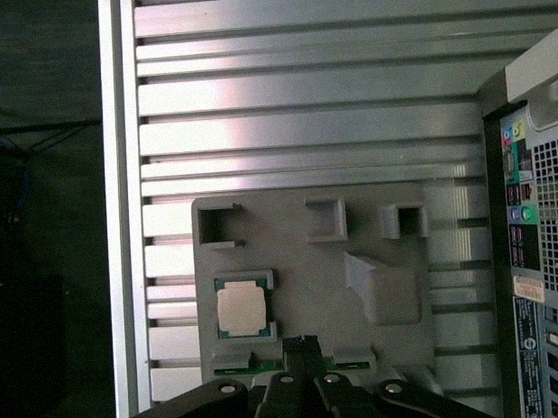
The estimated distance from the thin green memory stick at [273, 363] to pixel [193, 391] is 244 mm.
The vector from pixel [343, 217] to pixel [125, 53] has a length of 270 mm.
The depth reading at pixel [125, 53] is 358 mm.
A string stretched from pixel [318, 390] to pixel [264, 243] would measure 233 mm.
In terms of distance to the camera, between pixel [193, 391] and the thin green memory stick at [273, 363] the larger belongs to the thin green memory stick at [273, 363].
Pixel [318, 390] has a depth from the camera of 107 mm.
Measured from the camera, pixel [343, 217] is 296 mm away.
